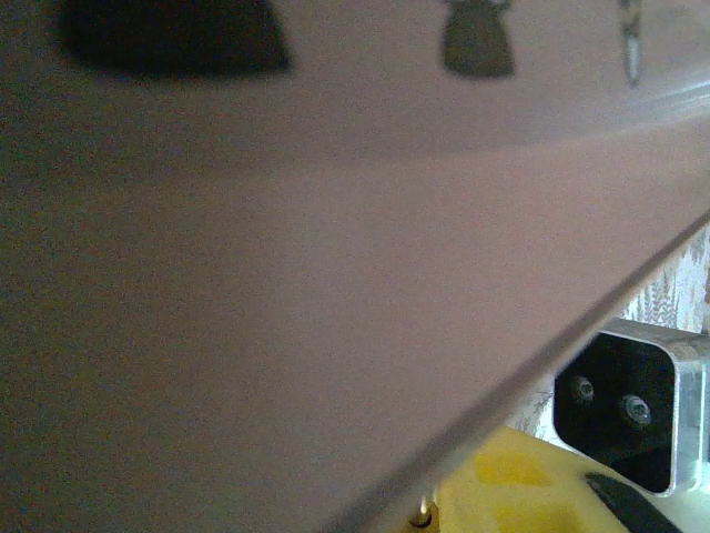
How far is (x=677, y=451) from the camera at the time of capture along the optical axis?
4.38 inches

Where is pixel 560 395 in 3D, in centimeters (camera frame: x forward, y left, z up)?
(14.1, -6.6, -4.2)

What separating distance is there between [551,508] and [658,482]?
0.282 ft

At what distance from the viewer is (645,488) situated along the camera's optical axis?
0.386ft

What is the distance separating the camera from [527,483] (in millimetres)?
60

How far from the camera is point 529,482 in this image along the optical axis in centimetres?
6.1

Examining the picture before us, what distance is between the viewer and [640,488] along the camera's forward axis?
4.64 inches

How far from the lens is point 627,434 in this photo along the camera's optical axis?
0.12 meters

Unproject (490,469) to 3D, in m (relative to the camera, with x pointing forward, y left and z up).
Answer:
(0.065, -0.020, -0.030)

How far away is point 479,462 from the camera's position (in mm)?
67

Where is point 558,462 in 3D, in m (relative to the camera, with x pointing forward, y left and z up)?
(0.065, -0.030, -0.030)

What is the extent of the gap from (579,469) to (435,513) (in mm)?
24

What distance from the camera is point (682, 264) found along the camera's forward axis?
16.09 inches

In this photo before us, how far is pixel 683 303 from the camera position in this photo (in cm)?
42.1
